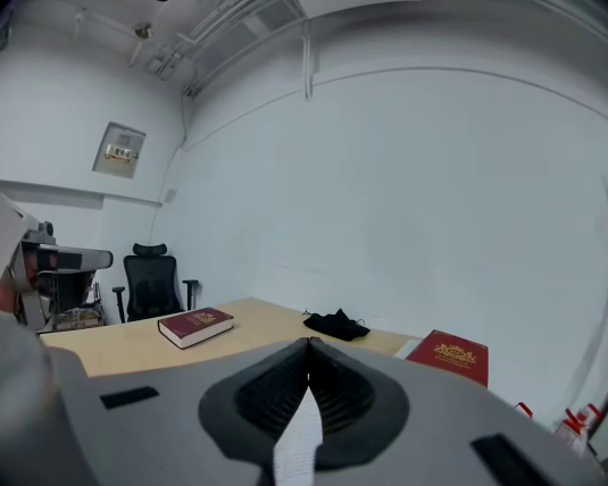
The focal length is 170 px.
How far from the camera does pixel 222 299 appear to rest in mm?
1138

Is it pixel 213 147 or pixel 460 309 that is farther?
pixel 213 147

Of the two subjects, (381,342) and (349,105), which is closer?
(381,342)

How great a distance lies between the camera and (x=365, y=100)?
736 millimetres

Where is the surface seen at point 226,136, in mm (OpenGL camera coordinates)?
(-652, 897, -1272)

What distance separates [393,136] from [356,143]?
17.8cm

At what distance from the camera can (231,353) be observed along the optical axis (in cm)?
41.7

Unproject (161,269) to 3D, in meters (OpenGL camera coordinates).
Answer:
(-1.392, -0.241, -1.408)

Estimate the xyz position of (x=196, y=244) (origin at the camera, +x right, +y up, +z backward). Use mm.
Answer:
(-925, -5, -1349)

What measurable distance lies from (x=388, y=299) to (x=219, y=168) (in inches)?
57.37

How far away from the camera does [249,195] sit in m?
1.06

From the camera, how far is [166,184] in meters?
1.64

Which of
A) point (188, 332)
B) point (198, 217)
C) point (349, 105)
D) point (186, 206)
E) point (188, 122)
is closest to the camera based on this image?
point (188, 332)

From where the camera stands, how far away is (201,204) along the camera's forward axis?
4.413 ft

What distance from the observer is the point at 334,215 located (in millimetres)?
783

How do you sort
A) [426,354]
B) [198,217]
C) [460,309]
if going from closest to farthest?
[426,354] < [460,309] < [198,217]

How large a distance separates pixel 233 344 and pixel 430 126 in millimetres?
1161

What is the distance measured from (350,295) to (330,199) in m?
0.46

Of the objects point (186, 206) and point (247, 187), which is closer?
point (247, 187)

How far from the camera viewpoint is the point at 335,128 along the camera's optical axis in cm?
80.8

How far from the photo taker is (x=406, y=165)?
638 mm

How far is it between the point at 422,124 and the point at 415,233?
515mm

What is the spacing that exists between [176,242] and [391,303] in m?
1.93
